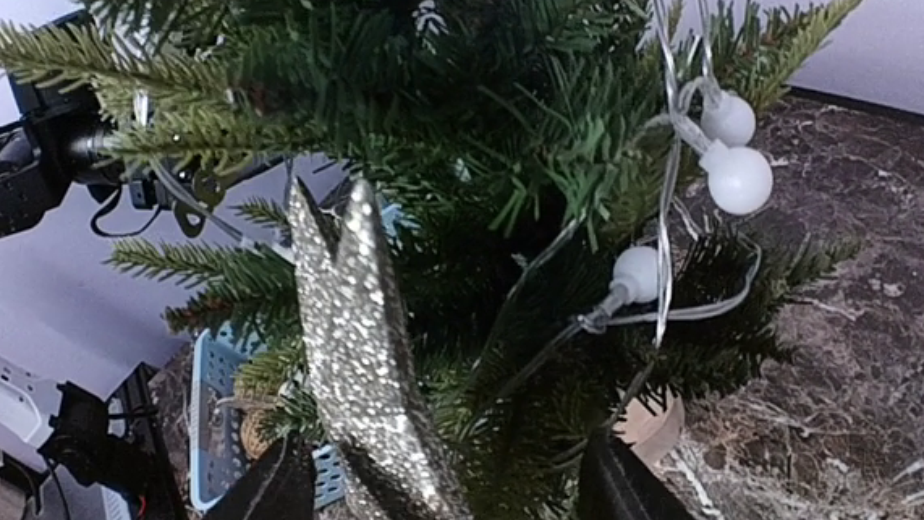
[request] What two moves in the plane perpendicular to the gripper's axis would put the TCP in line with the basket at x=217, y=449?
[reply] Left: 0.202 m / down: 0.307 m.
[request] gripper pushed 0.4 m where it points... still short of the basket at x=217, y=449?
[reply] No.
